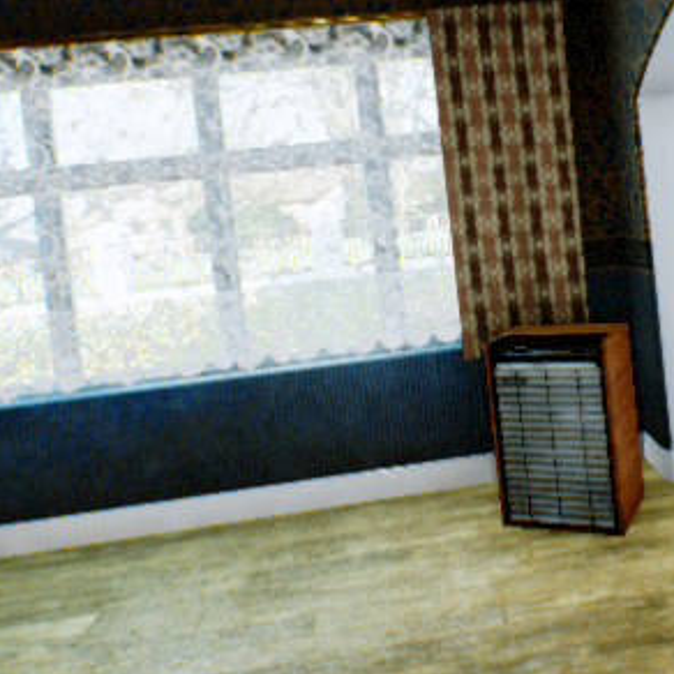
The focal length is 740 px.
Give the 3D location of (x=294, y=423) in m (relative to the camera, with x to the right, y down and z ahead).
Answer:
(-0.19, 0.44, 4.27)

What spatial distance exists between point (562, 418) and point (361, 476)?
131 centimetres

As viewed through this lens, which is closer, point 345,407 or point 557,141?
point 557,141

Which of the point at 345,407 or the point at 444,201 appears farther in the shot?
the point at 444,201

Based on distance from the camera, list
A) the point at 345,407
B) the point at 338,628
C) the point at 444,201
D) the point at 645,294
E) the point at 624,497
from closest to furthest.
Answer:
the point at 338,628 < the point at 624,497 < the point at 645,294 < the point at 345,407 < the point at 444,201

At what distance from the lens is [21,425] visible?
14.4 ft

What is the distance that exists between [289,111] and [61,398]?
7056 centimetres

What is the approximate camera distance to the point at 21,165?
66.3m

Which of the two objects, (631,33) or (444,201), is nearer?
(631,33)

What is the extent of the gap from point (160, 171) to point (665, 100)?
8.95 feet

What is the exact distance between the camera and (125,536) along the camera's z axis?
14.6 ft

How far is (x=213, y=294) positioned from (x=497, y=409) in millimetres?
17797

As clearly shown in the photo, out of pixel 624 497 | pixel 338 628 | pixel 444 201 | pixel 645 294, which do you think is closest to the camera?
pixel 338 628

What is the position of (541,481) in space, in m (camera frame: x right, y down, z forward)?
(0.99, 0.68, 3.53)

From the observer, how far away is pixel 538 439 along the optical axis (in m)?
3.49

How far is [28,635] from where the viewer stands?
3603 millimetres

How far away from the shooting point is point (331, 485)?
170 inches

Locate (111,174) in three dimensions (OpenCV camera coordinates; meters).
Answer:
(-1.16, -0.90, 4.23)

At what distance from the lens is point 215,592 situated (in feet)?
11.9

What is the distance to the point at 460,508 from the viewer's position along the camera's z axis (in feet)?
13.0

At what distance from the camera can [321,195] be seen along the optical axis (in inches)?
2908

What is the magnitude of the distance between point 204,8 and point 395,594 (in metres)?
3.02

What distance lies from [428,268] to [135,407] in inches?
598
